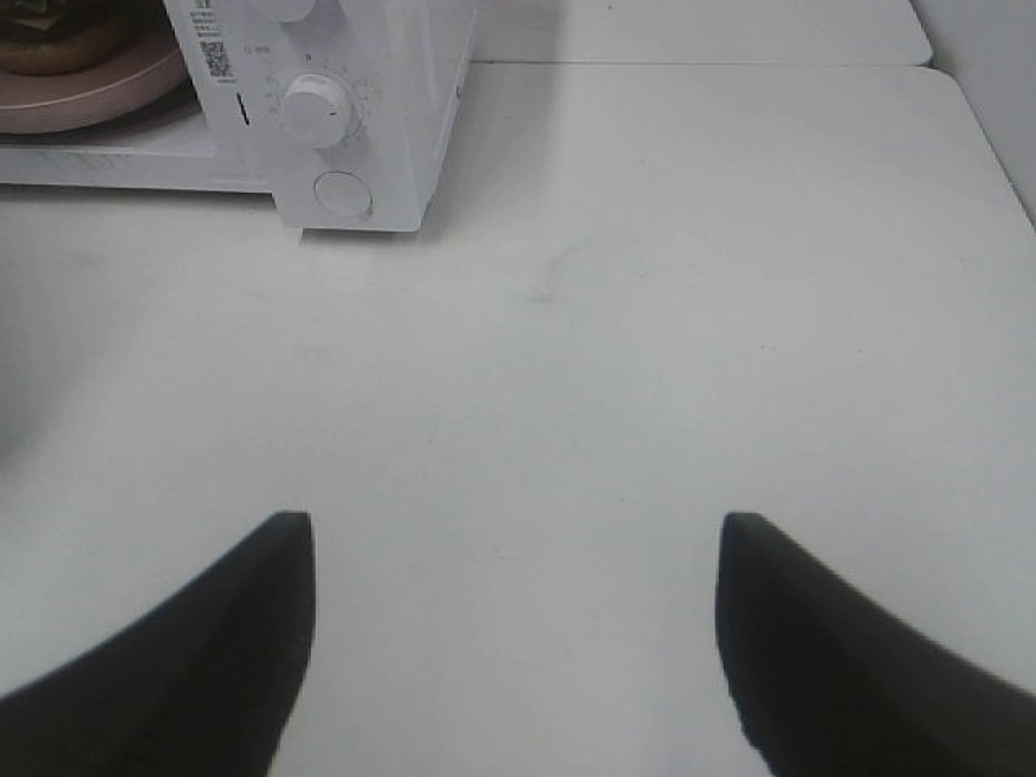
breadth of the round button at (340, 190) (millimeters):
35
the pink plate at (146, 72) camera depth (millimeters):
535
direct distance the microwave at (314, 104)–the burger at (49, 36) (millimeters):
264
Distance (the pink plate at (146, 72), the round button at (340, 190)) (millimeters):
159
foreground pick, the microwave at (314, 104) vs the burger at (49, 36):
microwave
